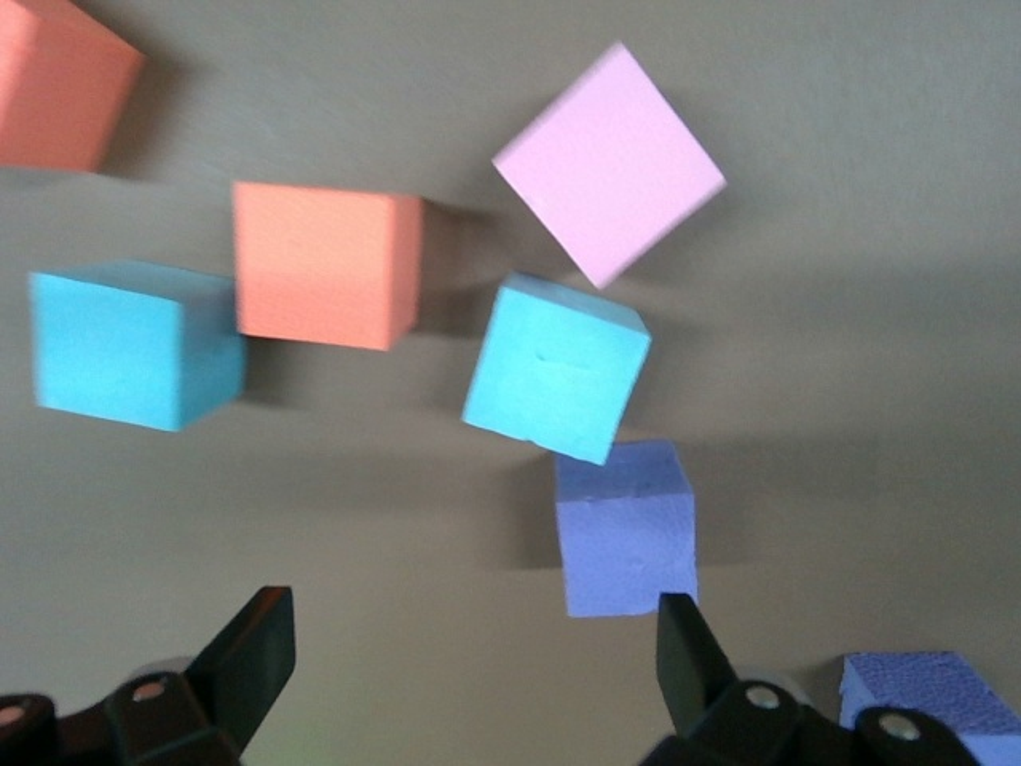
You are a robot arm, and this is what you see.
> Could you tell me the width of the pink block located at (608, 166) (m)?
Around 0.059 metres
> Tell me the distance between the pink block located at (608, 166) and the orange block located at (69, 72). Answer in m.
Around 0.220 metres
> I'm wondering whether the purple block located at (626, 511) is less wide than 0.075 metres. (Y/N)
Y
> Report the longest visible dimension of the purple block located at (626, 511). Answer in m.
Around 0.080 metres
